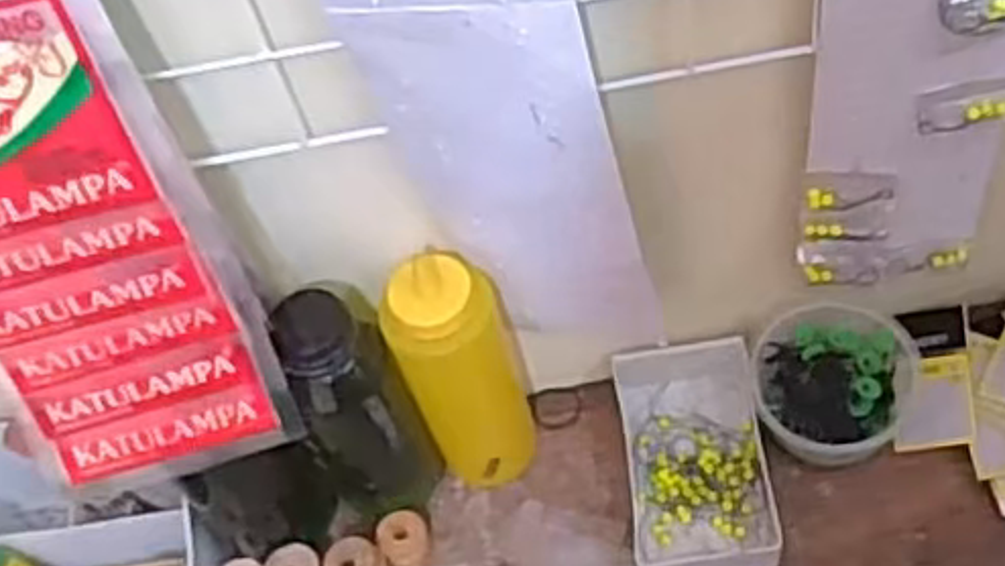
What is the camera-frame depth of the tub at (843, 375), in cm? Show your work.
Edges: (750, 361), (919, 361)
Real size across the view ≈ 10.2 cm
Size in the image = 919 − 750 = 169 px
Focal length ≈ 1230 px
Depth = focal length × real size / size in the image = 1230 × 10.2 / 169 = 74.2 cm
